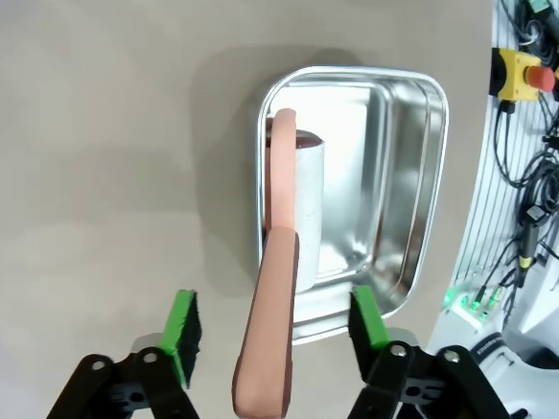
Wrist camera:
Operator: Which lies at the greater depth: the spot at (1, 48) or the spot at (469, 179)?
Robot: Looks like the spot at (469, 179).
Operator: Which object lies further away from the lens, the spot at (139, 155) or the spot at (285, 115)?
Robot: My answer is the spot at (139, 155).
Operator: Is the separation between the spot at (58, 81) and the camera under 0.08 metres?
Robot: No.
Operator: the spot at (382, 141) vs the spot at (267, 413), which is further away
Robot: I think the spot at (382, 141).
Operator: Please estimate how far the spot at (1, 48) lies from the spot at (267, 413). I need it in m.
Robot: My estimate is 0.233 metres.
